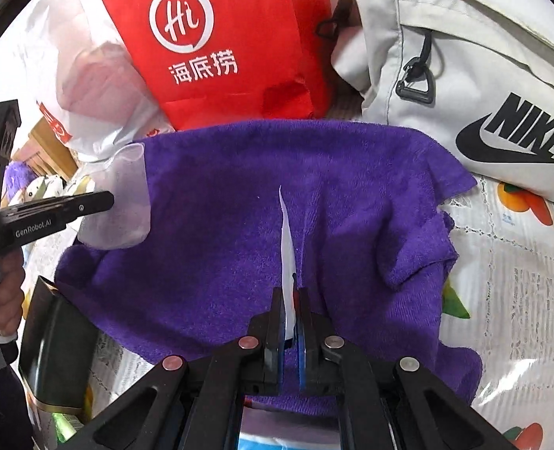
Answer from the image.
distance from camera to the spot at (218, 108) - 0.25 m
pouch (x, y) - (123, 205)
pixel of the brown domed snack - not found
